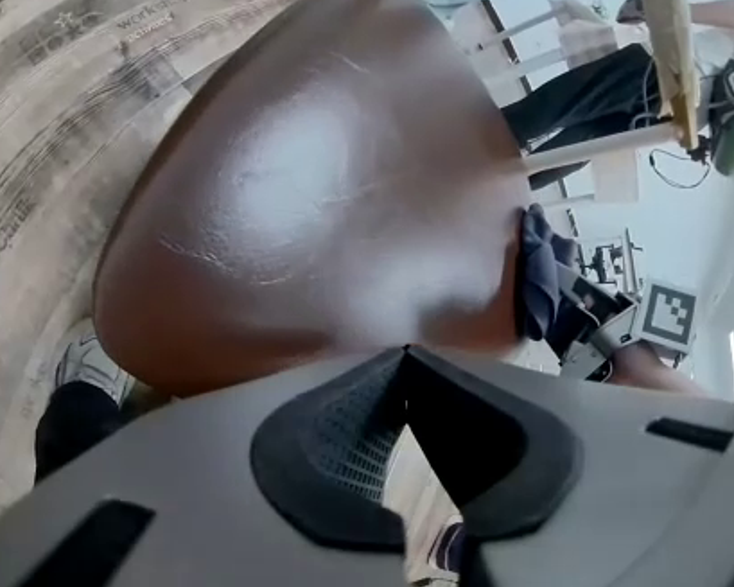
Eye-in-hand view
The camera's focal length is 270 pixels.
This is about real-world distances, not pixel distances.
What's the as-the-crow-flies distance from the point at (340, 63) to the point at (602, 166)? Write numbers in words.
Answer:
Sixty inches.
What's the as-the-crow-flies distance from the point at (431, 42) to the point at (582, 31)? Write numbers in words.
Answer:
Forty-one inches.
What's the as-the-crow-flies distance from the point at (551, 383) to the point at (573, 289)? Write numbers in words.
Answer:
Ten inches.
camera to the point at (232, 13) distance pls
Write numbers in words.
Answer:
Fourteen inches.
For this image, determine the depth of the point at (602, 166). Write numbers in words.
Answer:
Thirty-seven inches.
So is the point at (573, 289) further from the camera than 24 inches, would you say?
Answer:
No.
Does the camera see the point at (431, 42) at a greater distance than the point at (551, 383)?
Answer:
Yes.
depth of the point at (582, 31)
Write numbers in words.
Answer:
Nineteen inches.
